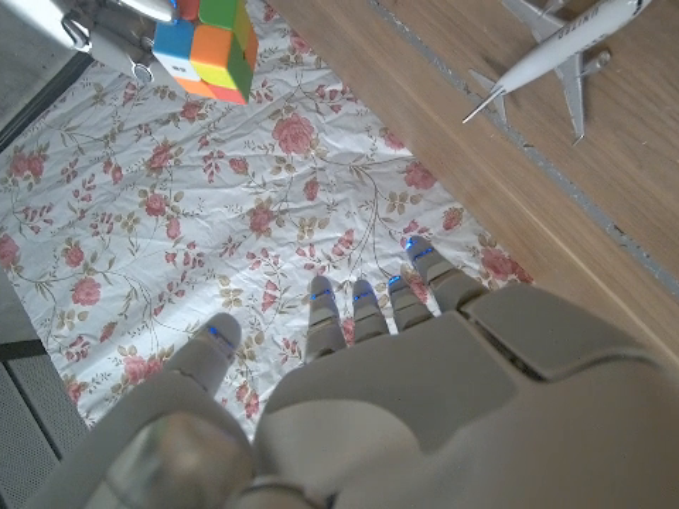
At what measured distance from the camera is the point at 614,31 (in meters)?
0.178

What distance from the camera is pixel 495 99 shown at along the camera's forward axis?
0.271 m

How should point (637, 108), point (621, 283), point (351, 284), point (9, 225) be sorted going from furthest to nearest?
point (9, 225)
point (351, 284)
point (621, 283)
point (637, 108)

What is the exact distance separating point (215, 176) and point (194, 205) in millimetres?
73

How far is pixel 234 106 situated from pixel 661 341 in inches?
31.48

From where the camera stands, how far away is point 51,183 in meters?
0.801

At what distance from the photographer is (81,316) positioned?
0.715 m

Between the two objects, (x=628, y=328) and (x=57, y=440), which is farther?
(x=57, y=440)

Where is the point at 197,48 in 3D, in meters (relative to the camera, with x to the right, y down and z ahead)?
(-0.092, -0.123, 0.215)

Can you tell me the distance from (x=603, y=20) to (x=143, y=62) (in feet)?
1.034

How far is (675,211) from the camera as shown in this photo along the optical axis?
22.0 cm

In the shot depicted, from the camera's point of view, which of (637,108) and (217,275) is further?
(217,275)

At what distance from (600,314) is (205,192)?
72.5 centimetres

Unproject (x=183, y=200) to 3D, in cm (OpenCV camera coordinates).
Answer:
(-32.9, -10.5, 69.6)

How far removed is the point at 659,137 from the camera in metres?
0.195

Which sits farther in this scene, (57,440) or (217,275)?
(57,440)

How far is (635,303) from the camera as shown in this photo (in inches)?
13.10

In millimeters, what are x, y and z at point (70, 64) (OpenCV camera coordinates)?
(-687, -447, 869)

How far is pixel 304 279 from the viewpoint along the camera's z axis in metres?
0.608

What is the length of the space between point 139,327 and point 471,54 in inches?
28.58

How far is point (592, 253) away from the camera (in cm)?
34.0

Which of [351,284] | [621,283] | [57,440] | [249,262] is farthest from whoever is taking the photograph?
[57,440]

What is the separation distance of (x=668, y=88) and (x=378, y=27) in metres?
0.314
